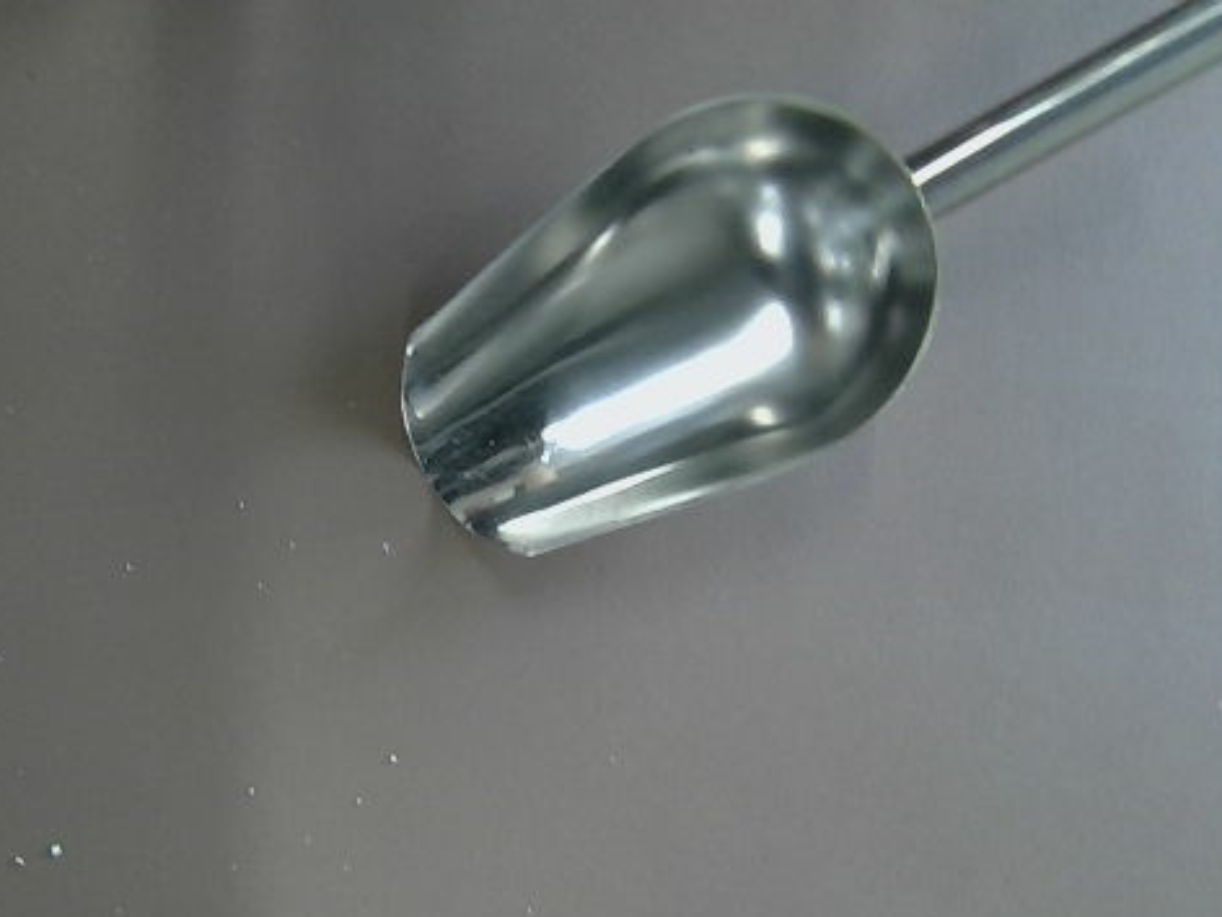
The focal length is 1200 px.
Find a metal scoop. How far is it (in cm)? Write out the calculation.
Pixel: (715, 309)
Endpoints: (730, 99), (923, 343)
Apparent size = √((923 − 730)² + (343 − 99)²) = 311 px
Actual size ≈ 8.2 cm
Depth = focal length × actual size / apparent size = 1200 × 8.2 / 311 = 31.6 cm
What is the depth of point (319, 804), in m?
0.36
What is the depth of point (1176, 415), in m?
0.36
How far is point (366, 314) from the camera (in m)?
0.35
